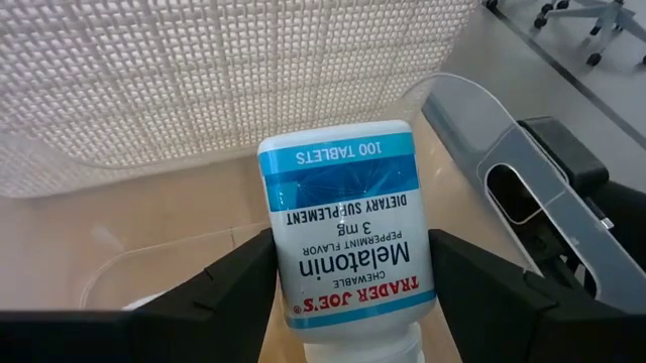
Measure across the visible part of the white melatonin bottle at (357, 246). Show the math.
Physical size ~ 4.5 cm
Edge pixels: (278, 259), (427, 236)
Size in pixels = sqrt((427 - 278)**2 + (259 - 236)**2) = 151 px
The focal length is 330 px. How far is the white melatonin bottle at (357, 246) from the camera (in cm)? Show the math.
Depth = focal length * physical size / size in pixels = 330 * 4.5 / 151 = 9.8 cm
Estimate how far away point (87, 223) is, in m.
0.169
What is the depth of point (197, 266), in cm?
16.2
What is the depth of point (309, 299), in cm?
9.2
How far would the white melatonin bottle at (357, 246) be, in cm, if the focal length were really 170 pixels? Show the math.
Depth = focal length * physical size / size in pixels = 170 * 4.5 / 151 = 5.1 cm
